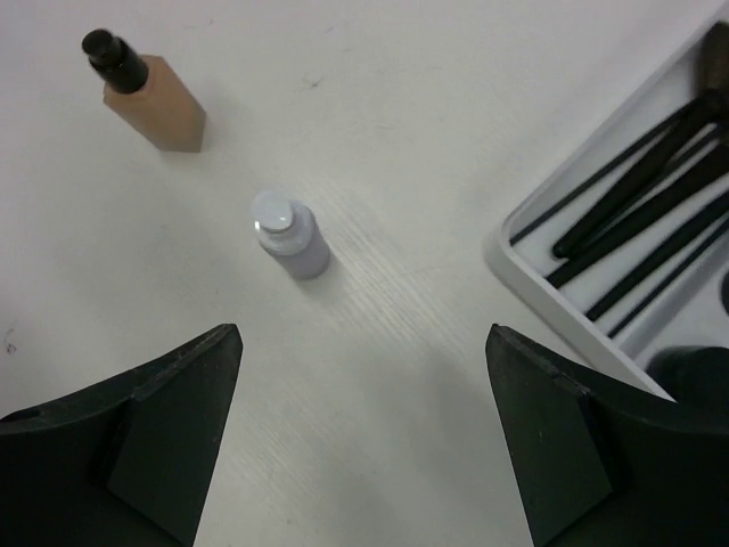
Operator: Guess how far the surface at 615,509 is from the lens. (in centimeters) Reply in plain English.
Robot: Maybe 7.1 cm.
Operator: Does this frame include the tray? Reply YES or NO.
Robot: YES.
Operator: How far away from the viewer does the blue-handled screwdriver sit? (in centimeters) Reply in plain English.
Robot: I'd need a view that shows the blue-handled screwdriver, and this one doesn't.
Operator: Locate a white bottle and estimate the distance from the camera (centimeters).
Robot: 291,245, 21.1 cm
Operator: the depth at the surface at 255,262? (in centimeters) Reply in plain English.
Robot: Depth: 29.6 cm.
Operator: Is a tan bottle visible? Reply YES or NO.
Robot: YES.
